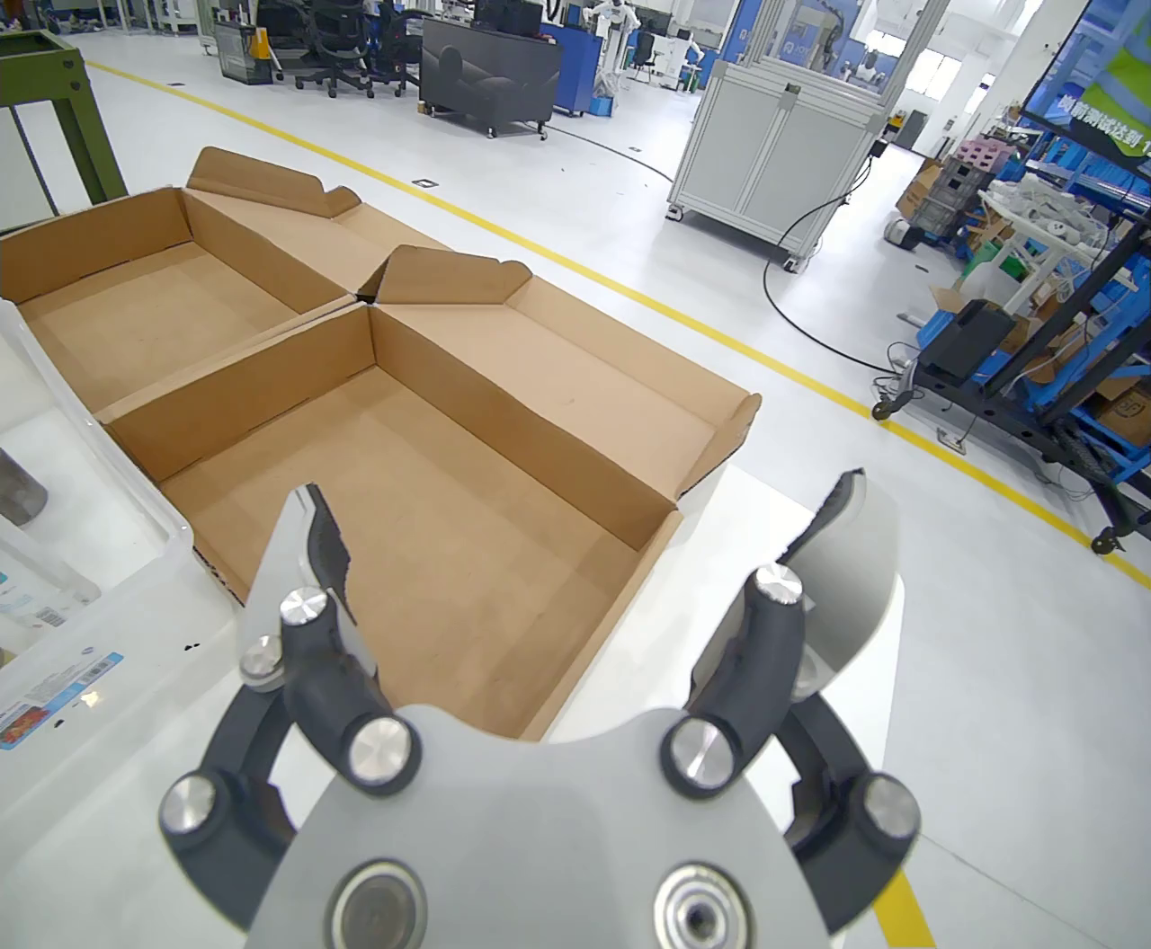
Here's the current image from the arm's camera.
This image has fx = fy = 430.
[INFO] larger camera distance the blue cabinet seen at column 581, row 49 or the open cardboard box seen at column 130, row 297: The blue cabinet.
